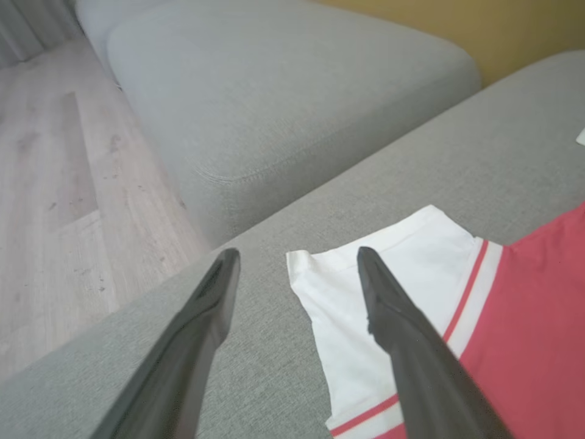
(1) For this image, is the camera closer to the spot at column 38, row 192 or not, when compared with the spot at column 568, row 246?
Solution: no
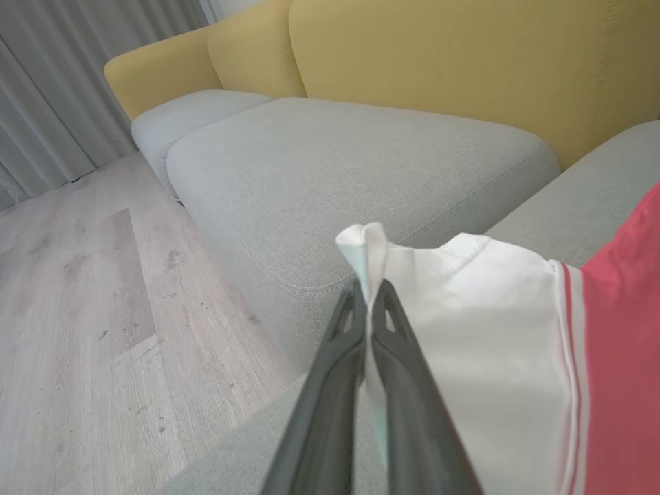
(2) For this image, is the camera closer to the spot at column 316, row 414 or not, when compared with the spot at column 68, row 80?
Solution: yes
